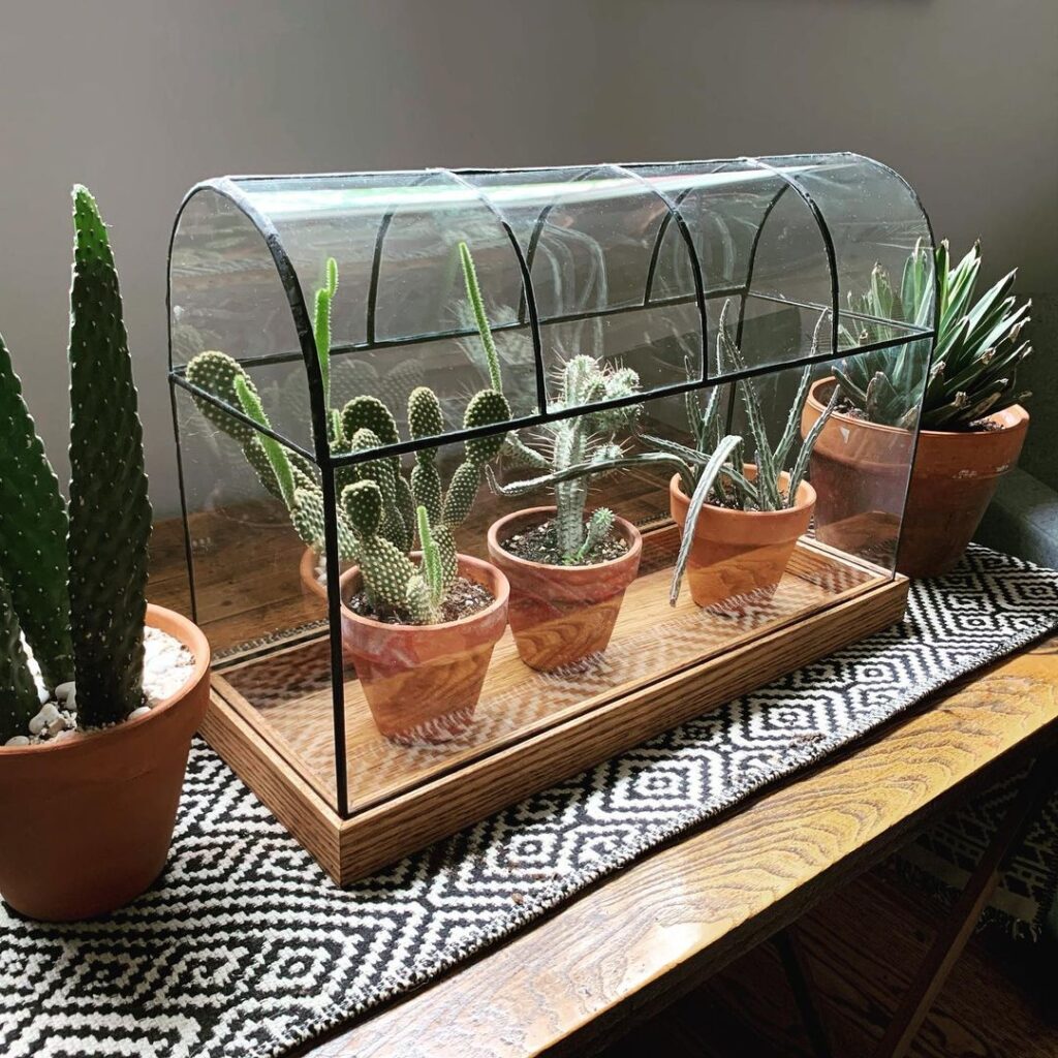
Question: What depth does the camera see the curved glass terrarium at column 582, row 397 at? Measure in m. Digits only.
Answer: 0.99

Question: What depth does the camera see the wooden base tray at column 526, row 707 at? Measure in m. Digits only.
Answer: 1.01

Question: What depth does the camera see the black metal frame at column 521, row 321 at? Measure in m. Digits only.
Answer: 0.96

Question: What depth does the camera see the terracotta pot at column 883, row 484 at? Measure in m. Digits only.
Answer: 1.22

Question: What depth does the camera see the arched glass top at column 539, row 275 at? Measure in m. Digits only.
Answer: 0.99

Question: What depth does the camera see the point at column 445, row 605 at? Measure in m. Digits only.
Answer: 0.97

